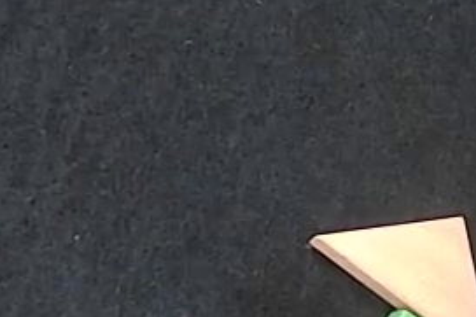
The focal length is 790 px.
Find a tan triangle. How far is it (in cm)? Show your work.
Pixel: (419, 265)
Edge pixels: (399, 307), (455, 217)
Apparent size = √((455 − 399)² + (307 − 217)²) = 106 px
Real size ≈ 2.5 cm
Distance from the camera = focal length × real size / apparent size = 790 × 2.5 / 106 = 18.6 cm
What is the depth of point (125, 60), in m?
0.179
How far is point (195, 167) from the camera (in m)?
0.177
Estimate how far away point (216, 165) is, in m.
0.178
